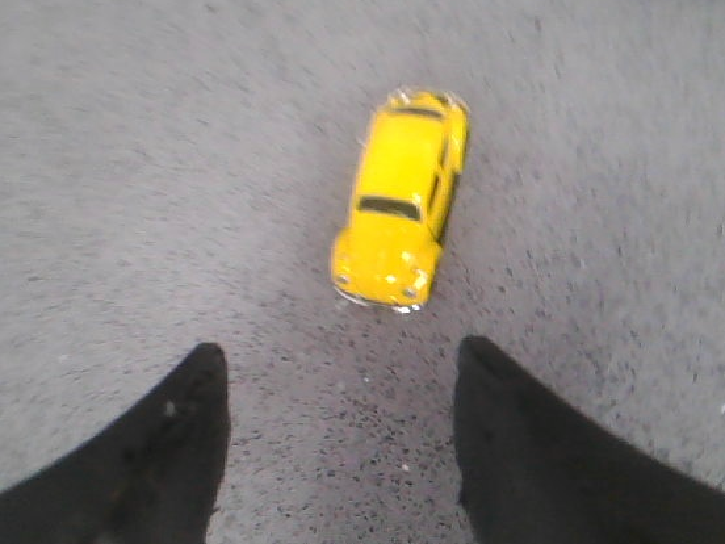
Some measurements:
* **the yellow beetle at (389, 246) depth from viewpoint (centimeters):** 28.6
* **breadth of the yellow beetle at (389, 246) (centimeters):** 4.5
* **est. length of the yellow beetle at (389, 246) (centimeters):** 10.4
